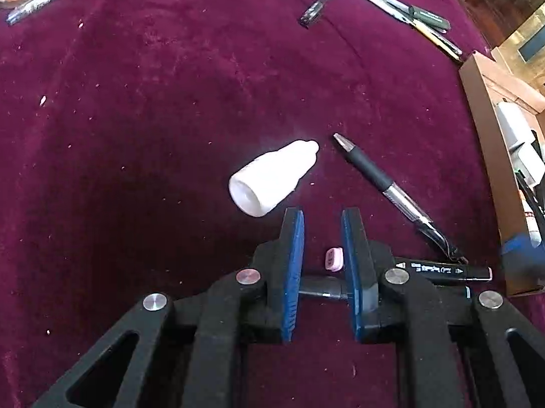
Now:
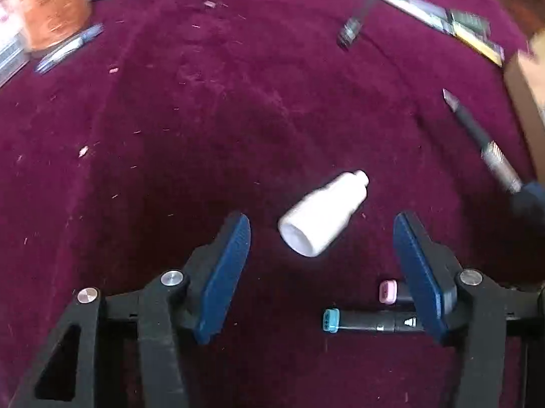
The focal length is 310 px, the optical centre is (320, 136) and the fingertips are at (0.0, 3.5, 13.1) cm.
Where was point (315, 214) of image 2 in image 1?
[265, 176]
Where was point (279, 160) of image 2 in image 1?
[232, 122]
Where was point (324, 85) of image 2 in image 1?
[281, 58]
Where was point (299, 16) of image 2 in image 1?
out of view
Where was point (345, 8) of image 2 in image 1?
out of view
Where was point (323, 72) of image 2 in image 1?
[282, 46]
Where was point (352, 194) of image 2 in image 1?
[302, 160]
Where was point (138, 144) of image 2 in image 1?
[96, 98]
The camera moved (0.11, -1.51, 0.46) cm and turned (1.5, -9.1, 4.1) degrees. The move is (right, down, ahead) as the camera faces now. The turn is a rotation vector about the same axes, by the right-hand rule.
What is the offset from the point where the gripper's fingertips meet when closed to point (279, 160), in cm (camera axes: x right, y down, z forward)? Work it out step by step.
Same point in image 1: (232, 122)
Lens distortion: small
With the camera's turn undone = (232, 122) rotated by (-1.5, 9.1, -4.1) degrees = (283, 135)
Disparity in y = 135 − 160 = -25 px
Pixels from centre = 135 − 136 = -1 px
Depth = (focal length × move down − pixels from centre × move ahead) ÷ disparity = (310 × (-1.51) − (-1) × 0.46) ÷ (-25) = (-468.1 − (-0.46)) ÷ (-25) = -467.64 ÷ (-25) = 18.7 cm
Right of the camera = (x − centre x) × depth ÷ focal length = (279 − 320) × 18.7 ÷ 310 = -2.5 cm
Down from the camera = (y − centre y) × depth ÷ focal length = (160 − 136) × 18.7 ÷ 310 = 1.4 cm
Offset = (right, down, depth) − fingertips = (-2.5, 1.4, 18.7) − (0.0, 3.5, 13.1) = (-2.5, -2.1, 5.6) cm
Is that point where the fingertips would close? no
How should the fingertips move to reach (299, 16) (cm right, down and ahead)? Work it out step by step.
Same point in image 1: out of view, so can't triangulate
Estimated depth ≈ 28.8 cm
Right of the camera ≈ -2.0 cm
Down from the camera ≈ -11.8 cm
Offset = (right, down, depth) − fingertips = (-2.0, -11.8, 28.8) − (0.0, 3.5, 13.1) = (-2.0, -15.3, 15.7) cm
Is that point where the fingertips would close? no
